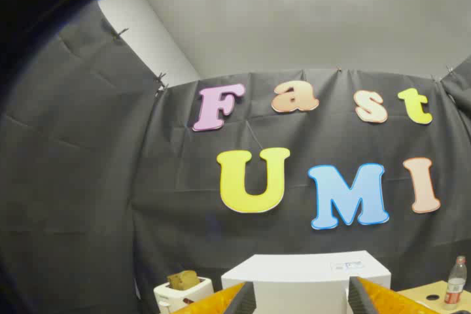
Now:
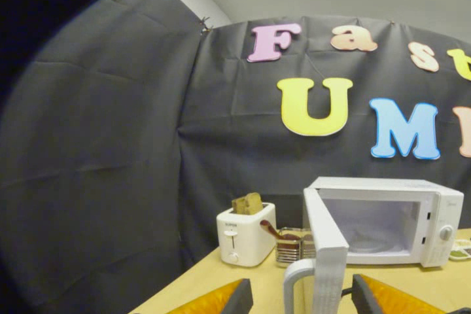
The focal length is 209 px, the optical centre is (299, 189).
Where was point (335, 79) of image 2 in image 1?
[272, 149]
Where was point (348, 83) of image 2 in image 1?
[285, 152]
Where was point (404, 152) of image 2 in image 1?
[348, 221]
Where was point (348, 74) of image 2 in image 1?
[287, 140]
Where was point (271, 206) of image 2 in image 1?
[207, 281]
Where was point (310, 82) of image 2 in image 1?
[248, 154]
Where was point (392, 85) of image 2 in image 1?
[334, 147]
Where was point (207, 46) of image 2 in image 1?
[159, 110]
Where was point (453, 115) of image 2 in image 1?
[402, 170]
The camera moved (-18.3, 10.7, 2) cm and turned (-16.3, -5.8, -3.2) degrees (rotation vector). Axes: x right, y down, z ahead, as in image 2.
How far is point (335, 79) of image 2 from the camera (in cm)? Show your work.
Same point in image 1: (272, 149)
Lens distortion: too large to triangulate
Depth by eye ≈ 85.2 cm
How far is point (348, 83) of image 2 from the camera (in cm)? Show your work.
Same point in image 1: (285, 152)
Lens distortion: too large to triangulate
Depth by eye ≈ 84.8 cm
